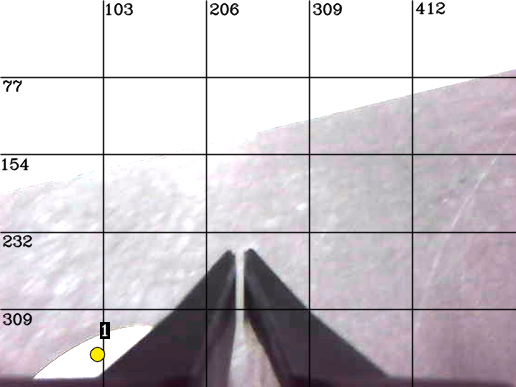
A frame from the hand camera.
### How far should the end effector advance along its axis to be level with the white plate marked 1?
The remaining forward travel before the fingers are even with the white plate marked 1 is 8 inches.

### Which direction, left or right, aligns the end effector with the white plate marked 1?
For alignment with the white plate marked 1, the direction of travel is left.

